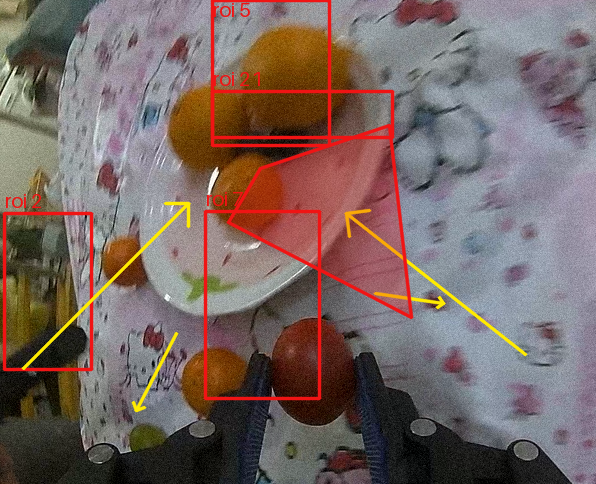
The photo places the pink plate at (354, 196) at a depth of 5.8 inches.
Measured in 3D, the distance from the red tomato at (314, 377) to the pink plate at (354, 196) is 3.1 inches.
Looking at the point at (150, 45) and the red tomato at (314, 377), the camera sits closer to the red tomato at (314, 377).
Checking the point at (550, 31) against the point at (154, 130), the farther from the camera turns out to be the point at (154, 130).
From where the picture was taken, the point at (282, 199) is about 8.0 inches away.
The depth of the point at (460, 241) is 5.1 inches.
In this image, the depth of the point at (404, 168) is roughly 6.3 inches.
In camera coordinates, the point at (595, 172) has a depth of 4.3 inches.
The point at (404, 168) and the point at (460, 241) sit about 1.9 inches from each other.
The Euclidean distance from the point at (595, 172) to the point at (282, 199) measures 6.7 inches.
